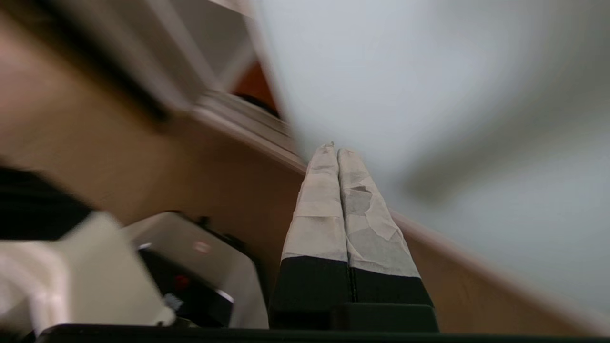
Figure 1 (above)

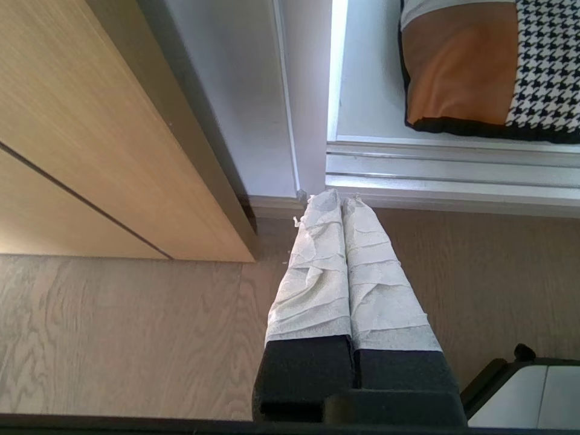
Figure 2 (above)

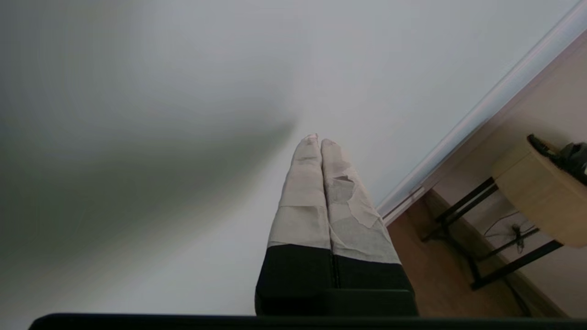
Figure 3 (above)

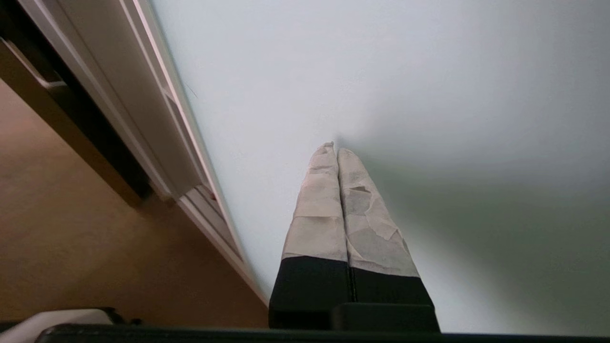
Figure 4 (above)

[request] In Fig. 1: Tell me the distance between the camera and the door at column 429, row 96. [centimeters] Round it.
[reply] 34
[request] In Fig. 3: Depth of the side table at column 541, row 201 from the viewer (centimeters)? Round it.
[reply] 99
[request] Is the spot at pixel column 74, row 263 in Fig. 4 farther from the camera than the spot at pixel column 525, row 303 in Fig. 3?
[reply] Nope
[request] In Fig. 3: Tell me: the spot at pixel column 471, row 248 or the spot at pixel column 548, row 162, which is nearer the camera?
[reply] spot at pixel column 548, row 162
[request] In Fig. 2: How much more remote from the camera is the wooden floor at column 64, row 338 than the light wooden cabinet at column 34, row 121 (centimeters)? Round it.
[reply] 39
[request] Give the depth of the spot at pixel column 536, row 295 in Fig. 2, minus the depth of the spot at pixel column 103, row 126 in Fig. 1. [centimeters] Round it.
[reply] -40
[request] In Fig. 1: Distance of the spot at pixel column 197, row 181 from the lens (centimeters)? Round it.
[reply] 101
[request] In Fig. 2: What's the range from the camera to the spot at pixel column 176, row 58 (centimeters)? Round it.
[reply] 37
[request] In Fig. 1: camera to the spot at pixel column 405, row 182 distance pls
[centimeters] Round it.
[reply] 61
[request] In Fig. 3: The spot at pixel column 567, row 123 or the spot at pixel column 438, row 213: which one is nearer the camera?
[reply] spot at pixel column 567, row 123
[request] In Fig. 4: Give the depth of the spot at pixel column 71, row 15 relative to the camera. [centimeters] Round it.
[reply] 50
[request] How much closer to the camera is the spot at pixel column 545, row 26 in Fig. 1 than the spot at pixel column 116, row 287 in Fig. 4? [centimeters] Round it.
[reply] 72
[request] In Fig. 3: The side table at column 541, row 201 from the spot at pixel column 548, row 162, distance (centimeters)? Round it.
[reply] 14
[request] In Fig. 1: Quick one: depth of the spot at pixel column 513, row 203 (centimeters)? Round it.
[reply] 45
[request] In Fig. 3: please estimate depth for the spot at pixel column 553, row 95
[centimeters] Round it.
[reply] 114
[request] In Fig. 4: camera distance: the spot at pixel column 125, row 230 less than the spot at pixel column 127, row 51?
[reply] Nope
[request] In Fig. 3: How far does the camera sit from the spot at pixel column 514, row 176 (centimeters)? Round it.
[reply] 107
